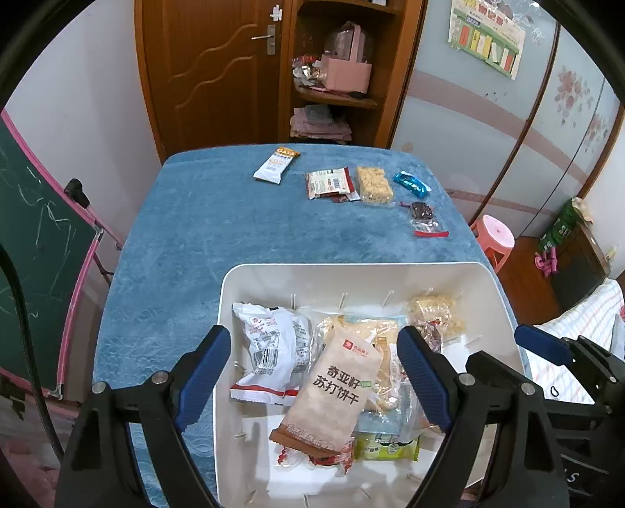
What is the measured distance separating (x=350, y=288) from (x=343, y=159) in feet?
1.190

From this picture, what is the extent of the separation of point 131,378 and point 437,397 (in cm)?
32.0

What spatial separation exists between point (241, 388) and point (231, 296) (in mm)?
89

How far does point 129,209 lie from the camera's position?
3.452 feet

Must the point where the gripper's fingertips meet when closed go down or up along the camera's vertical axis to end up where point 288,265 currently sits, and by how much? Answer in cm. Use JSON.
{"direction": "up", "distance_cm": 3.4}

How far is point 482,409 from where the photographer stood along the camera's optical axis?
0.052m

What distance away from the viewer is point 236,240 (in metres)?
0.350

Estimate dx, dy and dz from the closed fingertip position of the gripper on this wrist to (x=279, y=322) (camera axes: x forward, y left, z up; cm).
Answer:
(9.0, 2.9, -2.0)

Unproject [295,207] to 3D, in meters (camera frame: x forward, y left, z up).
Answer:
(0.401, 0.027, 0.098)

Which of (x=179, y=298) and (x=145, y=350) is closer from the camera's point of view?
(x=145, y=350)

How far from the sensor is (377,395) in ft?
0.672

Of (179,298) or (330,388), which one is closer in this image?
(330,388)

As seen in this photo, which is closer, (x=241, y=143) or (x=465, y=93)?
(x=465, y=93)

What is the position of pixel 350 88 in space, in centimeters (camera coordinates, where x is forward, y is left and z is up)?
(76.1, -15.9, 70.3)

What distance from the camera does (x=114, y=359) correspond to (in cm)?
22.0

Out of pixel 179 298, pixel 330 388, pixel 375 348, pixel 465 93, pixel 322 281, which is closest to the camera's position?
pixel 330 388

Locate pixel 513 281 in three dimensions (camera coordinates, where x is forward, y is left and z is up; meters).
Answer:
(1.237, -1.422, -0.114)

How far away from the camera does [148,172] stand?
47.44 inches

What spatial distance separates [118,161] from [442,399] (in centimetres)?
144.4

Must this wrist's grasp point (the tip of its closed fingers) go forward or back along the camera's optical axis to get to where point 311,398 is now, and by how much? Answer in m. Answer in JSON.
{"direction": "forward", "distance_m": 0.050}

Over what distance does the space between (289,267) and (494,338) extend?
265mm

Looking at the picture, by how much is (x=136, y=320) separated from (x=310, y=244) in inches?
10.96

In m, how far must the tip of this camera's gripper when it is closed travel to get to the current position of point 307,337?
0.110

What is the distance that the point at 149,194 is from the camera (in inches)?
15.79

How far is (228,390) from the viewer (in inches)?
7.21

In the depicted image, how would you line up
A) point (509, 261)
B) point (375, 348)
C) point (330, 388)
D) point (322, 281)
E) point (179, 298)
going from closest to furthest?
point (330, 388) < point (375, 348) < point (322, 281) < point (179, 298) < point (509, 261)

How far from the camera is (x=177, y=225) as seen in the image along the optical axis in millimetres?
358
